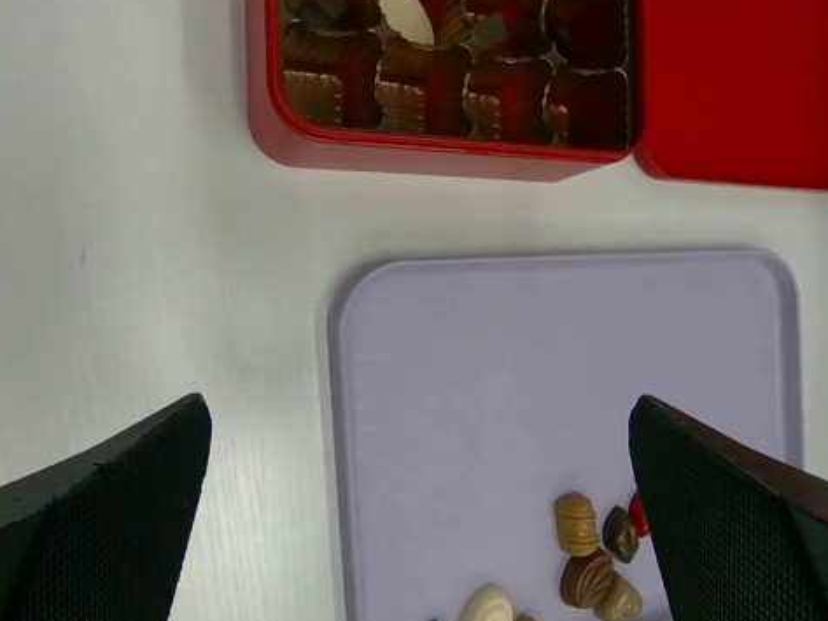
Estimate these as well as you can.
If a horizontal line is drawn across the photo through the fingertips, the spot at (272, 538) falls below it.
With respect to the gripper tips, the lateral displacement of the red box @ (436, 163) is 0.6 centimeters to the right.
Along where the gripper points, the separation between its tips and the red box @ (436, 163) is 18.6 centimeters.
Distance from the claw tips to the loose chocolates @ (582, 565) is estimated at 26.6 centimeters.
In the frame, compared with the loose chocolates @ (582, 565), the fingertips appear higher.
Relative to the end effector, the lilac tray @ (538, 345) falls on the right.
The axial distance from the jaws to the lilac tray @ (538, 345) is 15.2 centimeters.
